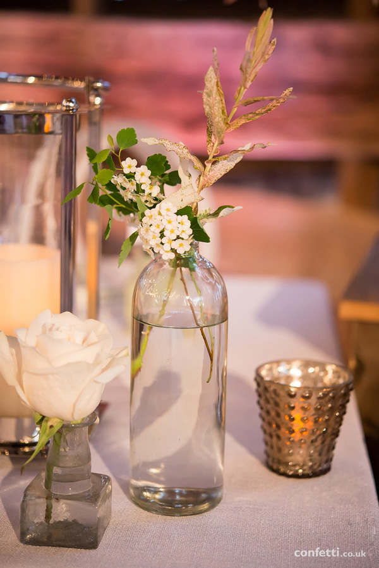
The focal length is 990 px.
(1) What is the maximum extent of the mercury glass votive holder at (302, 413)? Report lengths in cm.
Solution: roughly 9.1 cm
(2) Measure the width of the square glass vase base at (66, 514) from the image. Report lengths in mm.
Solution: roughly 54 mm
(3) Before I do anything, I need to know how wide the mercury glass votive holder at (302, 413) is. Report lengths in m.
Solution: roughly 0.064 m
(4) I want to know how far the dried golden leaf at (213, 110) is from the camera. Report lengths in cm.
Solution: roughly 66.4 cm
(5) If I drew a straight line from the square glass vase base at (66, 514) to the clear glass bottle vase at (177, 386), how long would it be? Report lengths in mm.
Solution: roughly 119 mm
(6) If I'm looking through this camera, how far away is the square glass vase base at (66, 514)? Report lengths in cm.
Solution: roughly 66.6 cm
